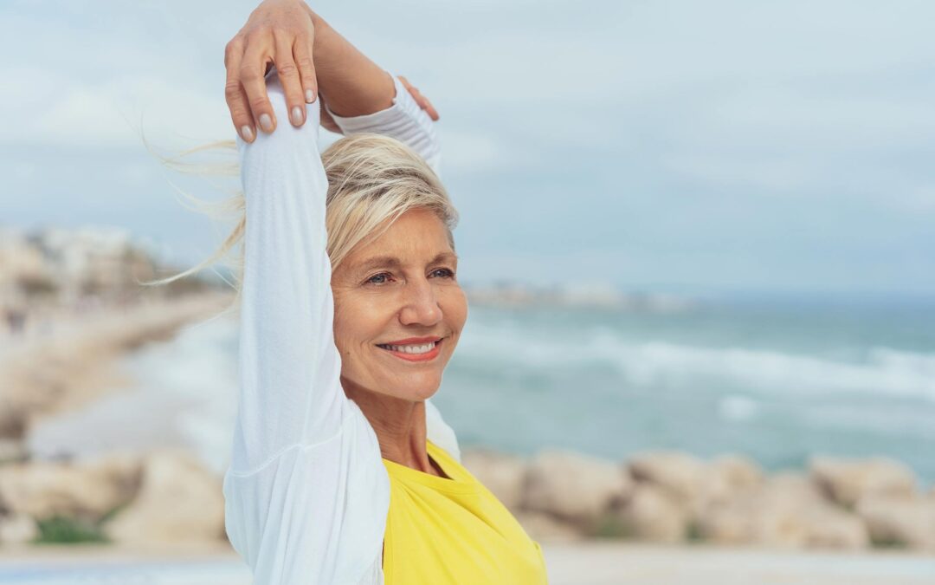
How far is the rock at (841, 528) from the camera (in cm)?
557.4
